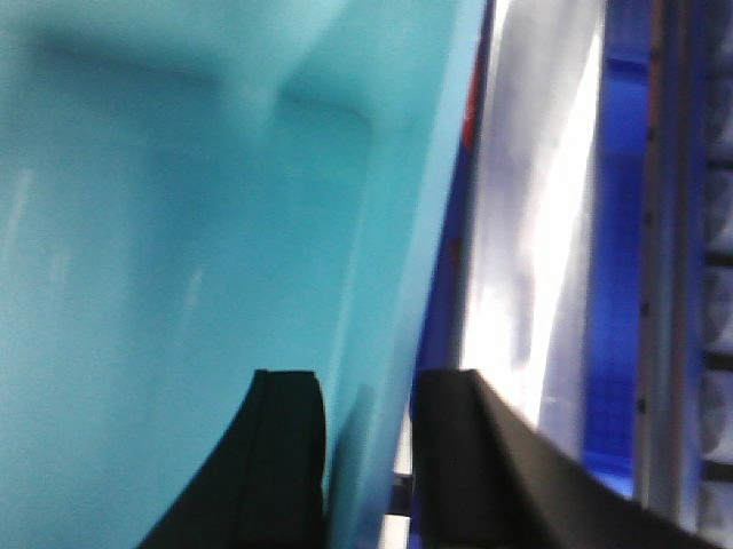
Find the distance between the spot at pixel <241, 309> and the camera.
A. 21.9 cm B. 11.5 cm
A
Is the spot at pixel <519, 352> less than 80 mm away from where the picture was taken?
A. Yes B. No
B
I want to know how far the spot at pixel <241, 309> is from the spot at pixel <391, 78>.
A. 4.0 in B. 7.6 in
A
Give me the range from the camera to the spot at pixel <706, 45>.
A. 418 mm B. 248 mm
B
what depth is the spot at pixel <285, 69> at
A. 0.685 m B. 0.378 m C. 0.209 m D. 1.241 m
C
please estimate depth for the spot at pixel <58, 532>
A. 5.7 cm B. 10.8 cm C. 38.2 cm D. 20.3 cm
D
